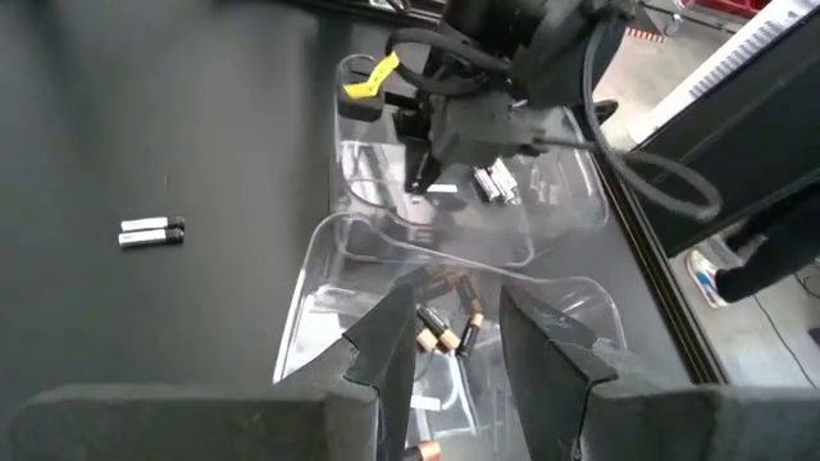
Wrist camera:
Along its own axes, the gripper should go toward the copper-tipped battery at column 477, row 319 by five centimetres to the right and fifteen centimetres down.
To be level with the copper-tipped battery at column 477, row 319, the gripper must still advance twenty-four centimetres.
